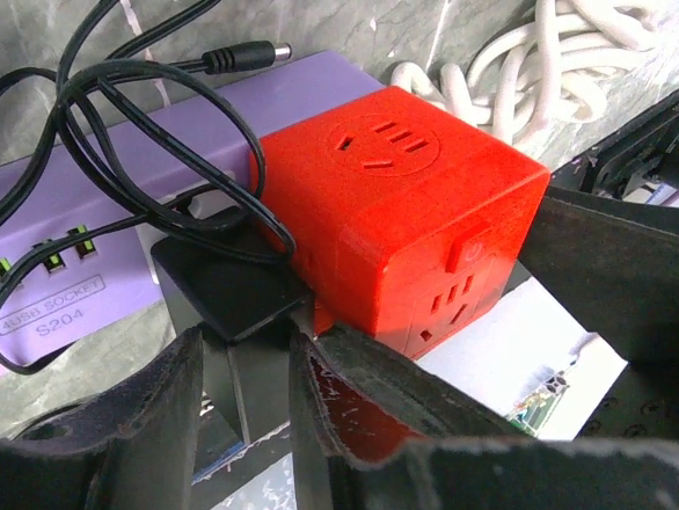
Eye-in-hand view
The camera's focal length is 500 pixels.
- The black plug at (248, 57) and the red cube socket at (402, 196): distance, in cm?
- I'd say 7.0 cm.
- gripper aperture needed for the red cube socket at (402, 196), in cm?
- Approximately 7.8 cm.
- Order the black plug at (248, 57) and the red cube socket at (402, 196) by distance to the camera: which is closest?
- I'd say the red cube socket.
